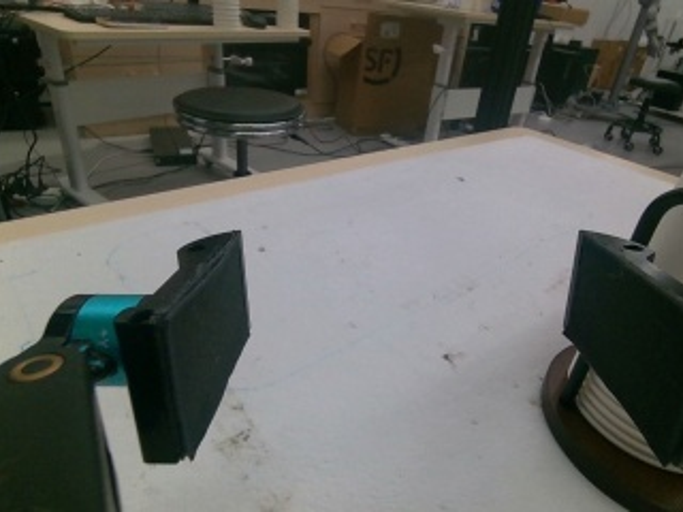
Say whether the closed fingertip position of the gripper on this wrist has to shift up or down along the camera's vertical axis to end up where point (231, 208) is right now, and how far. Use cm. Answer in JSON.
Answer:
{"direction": "up", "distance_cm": 4.6}

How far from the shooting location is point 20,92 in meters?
1.985

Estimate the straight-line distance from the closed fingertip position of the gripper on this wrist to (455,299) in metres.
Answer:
0.197

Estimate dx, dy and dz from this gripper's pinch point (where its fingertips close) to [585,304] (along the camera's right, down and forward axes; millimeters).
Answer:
(37, 4, -14)

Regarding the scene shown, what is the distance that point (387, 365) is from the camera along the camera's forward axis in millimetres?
242

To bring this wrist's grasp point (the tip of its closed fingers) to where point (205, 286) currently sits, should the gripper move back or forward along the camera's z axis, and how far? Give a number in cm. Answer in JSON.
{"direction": "back", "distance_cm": 2.6}

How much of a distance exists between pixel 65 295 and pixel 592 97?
187.94 inches

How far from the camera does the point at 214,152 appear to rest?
1.972 meters

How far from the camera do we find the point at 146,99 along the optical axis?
1691mm

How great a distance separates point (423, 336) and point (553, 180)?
1.156 ft

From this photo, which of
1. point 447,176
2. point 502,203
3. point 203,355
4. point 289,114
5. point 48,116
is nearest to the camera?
point 203,355

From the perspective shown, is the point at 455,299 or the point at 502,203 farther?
the point at 502,203

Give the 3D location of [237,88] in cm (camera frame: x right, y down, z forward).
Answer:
(-27.2, -44.3, 123.3)

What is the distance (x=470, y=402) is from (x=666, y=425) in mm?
157

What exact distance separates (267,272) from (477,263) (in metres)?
0.153

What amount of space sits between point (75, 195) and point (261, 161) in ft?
2.633

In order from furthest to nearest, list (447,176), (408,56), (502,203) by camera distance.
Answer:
(408,56) → (447,176) → (502,203)

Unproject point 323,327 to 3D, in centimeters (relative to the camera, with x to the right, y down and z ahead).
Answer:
(-1.0, 4.1, 26.4)

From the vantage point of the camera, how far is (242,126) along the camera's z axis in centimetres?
103.2

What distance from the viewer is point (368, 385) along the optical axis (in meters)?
0.229

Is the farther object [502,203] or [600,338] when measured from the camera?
[502,203]

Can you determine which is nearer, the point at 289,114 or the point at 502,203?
the point at 502,203

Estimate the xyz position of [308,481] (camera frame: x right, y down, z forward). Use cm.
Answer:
(-1.3, 8.8, 18.1)

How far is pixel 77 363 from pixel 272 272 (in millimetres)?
244

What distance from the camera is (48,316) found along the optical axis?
254 millimetres

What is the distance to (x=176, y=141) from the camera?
2.014 m

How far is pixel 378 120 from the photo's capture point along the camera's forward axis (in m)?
2.619
